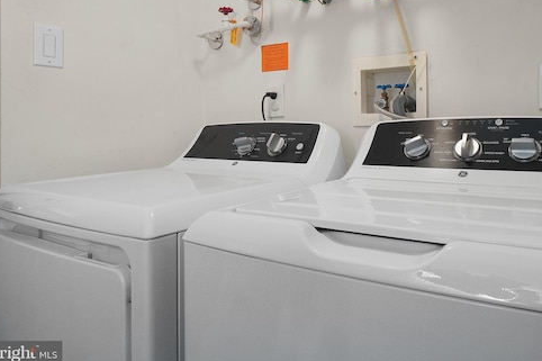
Query: What's the depth to the recessed wall box? No need to be exact. Write numbers in words.
Result: one thousand four hundred twenty-one millimetres
Query: Say whether the black control panel seen at (486, 144) is located less than 400 millimetres from the camera that shot this. Reply YES or NO.
Result: NO
Query: So which is further, the surface at (174, 299) or the surface at (322, 50)?
Result: the surface at (322, 50)
Query: What's the straight distance from the surface at (322, 50) over to the washer lid seen at (457, 213)? No need to be exact. Write numbers in words.
Result: eight hundred eighty-three millimetres
Query: Range to the washer lid seen at (457, 213)? No need to be exact. Write numbers in words.
Result: seven hundred forty-seven millimetres
Query: Guess how far the surface at (444, 265) is from the lens. No need to be exact. Write numbers in words.
Result: six hundred two millimetres
Query: Camera distance of the surface at (434, 17)? No need to be exact. Write numbers in words.
Result: one thousand three hundred fourteen millimetres
